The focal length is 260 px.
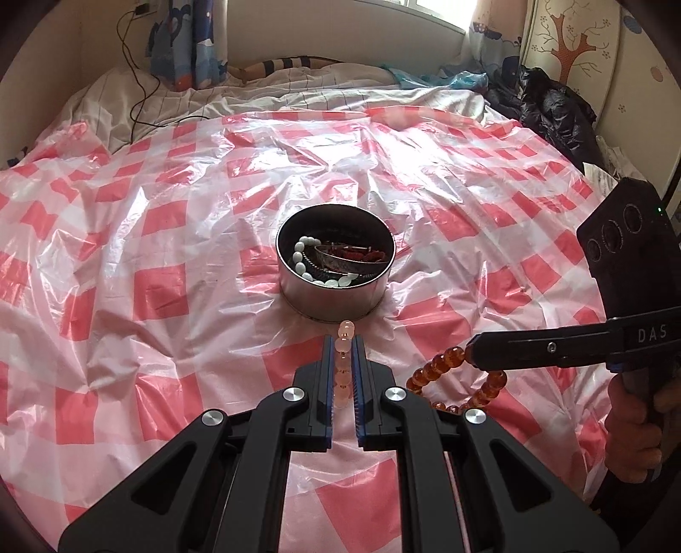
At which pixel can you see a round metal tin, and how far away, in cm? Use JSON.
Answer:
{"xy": [336, 300], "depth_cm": 18.9}

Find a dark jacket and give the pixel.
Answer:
(553, 111)

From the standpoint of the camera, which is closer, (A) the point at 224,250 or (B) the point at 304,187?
(A) the point at 224,250

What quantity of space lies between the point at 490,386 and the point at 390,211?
231mm

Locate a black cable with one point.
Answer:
[138, 107]

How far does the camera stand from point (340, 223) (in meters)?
0.247

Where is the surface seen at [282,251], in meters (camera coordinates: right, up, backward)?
(-0.044, 0.020, -0.207)

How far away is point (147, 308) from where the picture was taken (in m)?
0.185

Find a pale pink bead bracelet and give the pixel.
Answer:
(343, 362)

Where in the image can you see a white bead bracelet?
[300, 260]

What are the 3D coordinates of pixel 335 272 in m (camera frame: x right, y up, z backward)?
(-0.002, 0.003, -0.205)

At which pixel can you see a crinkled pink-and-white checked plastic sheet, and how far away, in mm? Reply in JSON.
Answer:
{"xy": [162, 289], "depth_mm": 198}

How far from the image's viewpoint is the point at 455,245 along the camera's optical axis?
278 millimetres

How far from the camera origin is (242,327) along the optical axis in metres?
0.195

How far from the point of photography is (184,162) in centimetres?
34.5

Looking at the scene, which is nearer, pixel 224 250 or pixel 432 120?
pixel 224 250

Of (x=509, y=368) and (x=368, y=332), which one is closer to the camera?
(x=509, y=368)

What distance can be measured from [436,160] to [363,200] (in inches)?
8.42

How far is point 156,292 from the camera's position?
7.64 inches

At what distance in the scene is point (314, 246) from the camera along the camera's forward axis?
0.742ft

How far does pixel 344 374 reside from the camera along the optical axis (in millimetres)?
118

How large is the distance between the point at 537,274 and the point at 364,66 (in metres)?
0.984

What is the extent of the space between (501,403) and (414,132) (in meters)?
0.568
